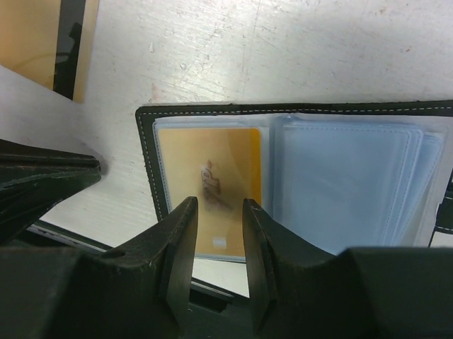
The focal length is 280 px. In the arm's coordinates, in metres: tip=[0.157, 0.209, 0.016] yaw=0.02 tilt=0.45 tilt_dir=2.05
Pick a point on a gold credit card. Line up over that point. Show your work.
Gold credit card: pixel (46, 34)
Going straight down, the gripper lands at: (223, 194)
Offset right in the image ≈ -0.096 m
Offset up in the image ≈ 0.081 m
Image right, in the arm's axes = (cos(yaw), sin(yaw)) = (cos(0.02), sin(0.02)) = (1.000, 0.020)
Image up, in the arm's axes = (-sin(yaw), cos(yaw)) = (-0.020, 1.000)
Move = offset right × image right + offset up × image up = -0.096 × (1.000, 0.020) + 0.081 × (-0.020, 1.000) = (-0.098, 0.079) m
Target = tip + move = (0.157, 0.209) + (-0.098, 0.079) = (0.059, 0.288) m
Length of the move = √((-0.098)² + 0.079²) = 0.126 m
Lined up to begin with (within 0.02 m)? 0.126 ≥ 0.02, so no
